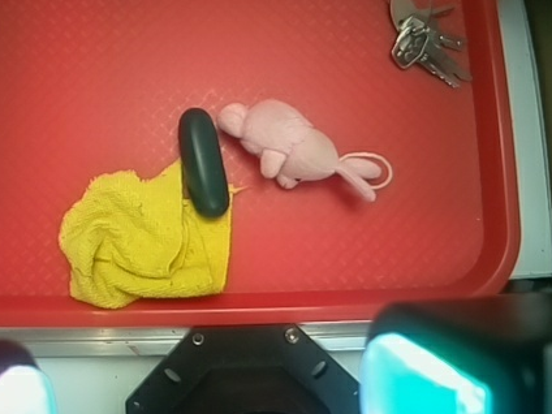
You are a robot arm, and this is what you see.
* **the yellow cloth at pixel (142, 241) depth from viewpoint:** 25.7 cm
* **pixel (180, 245) depth from viewpoint:** 26.1 cm
* **pixel (233, 288) depth from viewpoint:** 28.2 cm
* **pixel (168, 165) depth from viewpoint:** 28.1 cm
* **pixel (272, 30) depth from viewpoint:** 30.2 cm
* **pixel (538, 34) depth from viewpoint:** 33.6 cm
